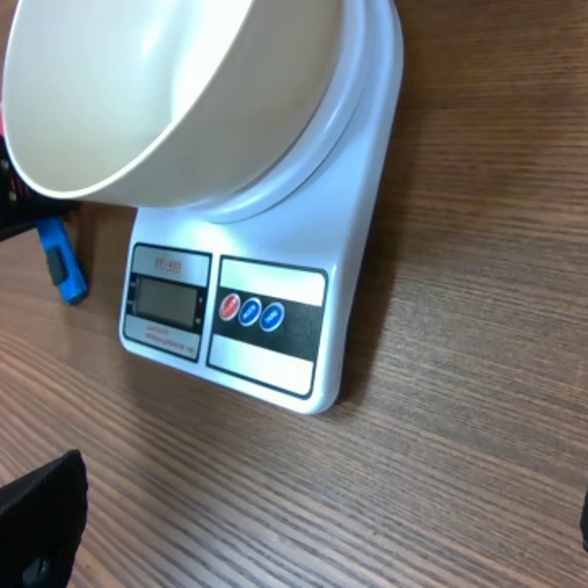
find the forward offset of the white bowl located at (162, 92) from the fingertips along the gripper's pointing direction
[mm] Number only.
220
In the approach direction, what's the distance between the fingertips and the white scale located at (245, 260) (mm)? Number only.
159
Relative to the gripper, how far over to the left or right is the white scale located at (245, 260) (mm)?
47 to the left
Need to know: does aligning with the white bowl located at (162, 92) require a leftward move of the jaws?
yes
